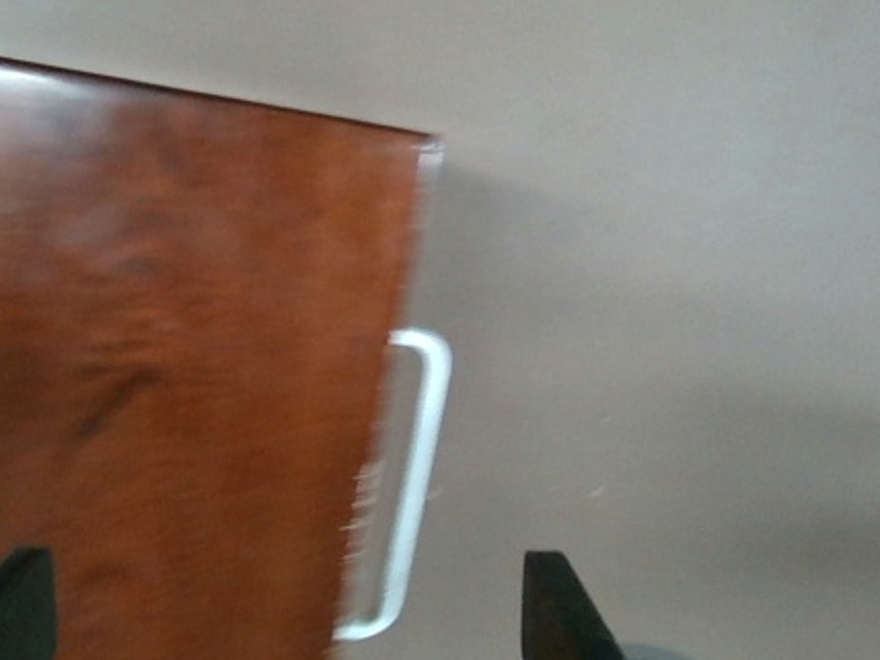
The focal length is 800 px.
Is the handle at x=410, y=486 found on the right side of the jaws from the camera's view? yes
The handle at x=410, y=486: still ahead of the fingertips after they advance 60 centimetres in the direction they face? no
